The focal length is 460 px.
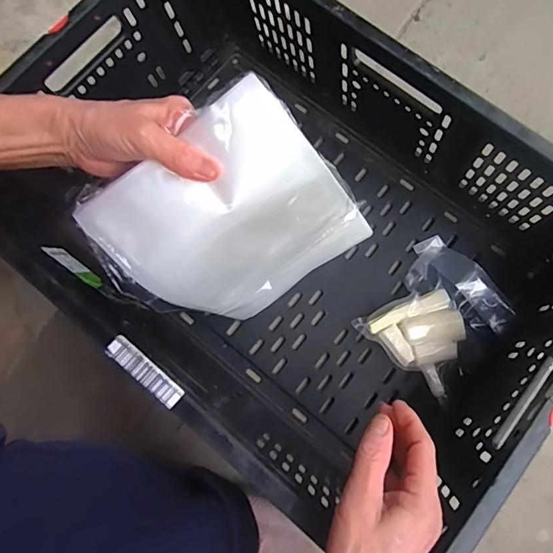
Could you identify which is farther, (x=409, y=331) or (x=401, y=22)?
(x=401, y=22)

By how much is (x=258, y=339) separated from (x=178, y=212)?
11.95 inches

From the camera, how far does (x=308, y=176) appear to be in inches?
14.28

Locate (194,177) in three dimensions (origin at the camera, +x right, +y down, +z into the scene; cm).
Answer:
(-5.8, -7.2, 34.0)

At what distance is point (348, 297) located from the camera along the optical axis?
0.612m

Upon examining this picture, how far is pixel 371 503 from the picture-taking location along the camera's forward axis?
0.980 feet

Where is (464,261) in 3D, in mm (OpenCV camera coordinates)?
(240, -19, 565)

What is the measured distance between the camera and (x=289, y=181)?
1.174 feet

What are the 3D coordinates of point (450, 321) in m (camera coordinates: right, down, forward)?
(0.214, 0.054, 0.553)

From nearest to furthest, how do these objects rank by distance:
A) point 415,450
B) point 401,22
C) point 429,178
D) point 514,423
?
1. point 415,450
2. point 514,423
3. point 429,178
4. point 401,22

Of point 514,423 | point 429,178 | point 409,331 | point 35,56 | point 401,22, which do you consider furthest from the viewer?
point 401,22

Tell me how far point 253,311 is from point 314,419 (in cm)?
18.3

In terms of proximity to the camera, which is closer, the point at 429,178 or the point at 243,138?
the point at 243,138

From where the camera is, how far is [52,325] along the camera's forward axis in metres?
0.651

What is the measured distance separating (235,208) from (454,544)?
0.306 m

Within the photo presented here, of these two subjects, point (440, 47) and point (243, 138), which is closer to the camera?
point (243, 138)

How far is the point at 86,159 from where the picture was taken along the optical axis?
1.167 feet

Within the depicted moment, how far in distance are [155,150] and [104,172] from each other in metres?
0.056

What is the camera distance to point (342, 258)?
621 millimetres

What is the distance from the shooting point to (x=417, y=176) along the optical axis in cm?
62.2

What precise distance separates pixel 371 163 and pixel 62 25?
392 millimetres

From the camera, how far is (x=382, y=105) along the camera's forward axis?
2.024 feet

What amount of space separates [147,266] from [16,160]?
0.118 meters
